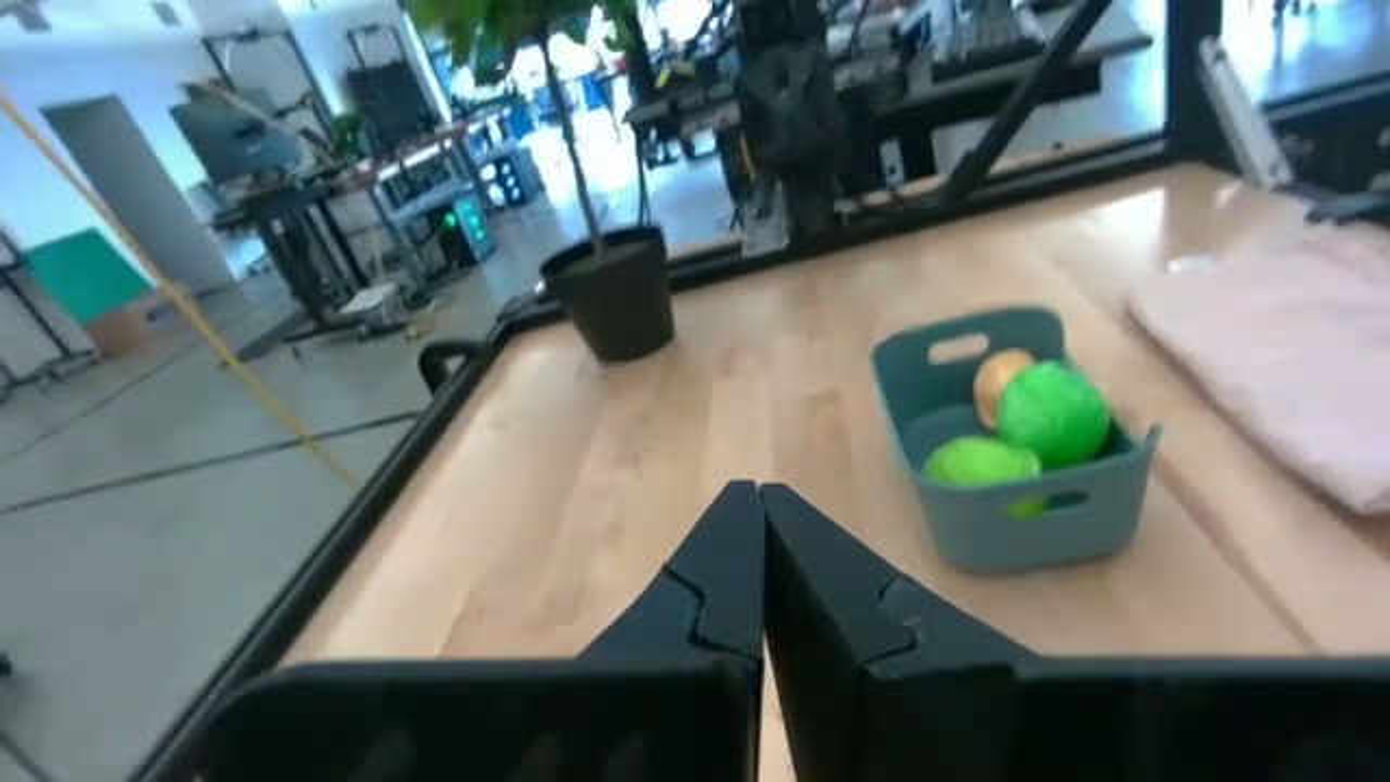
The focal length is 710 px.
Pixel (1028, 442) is 4.2 cm above the table.
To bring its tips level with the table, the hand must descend 18.7 cm.
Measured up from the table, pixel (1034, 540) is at 2.1 cm.
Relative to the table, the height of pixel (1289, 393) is 2.0 cm.
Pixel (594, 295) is 6.9 cm above the table.
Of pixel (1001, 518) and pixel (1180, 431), pixel (1001, 518) is higher.
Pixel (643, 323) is 2.9 cm above the table.
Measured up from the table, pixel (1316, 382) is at 2.0 cm.
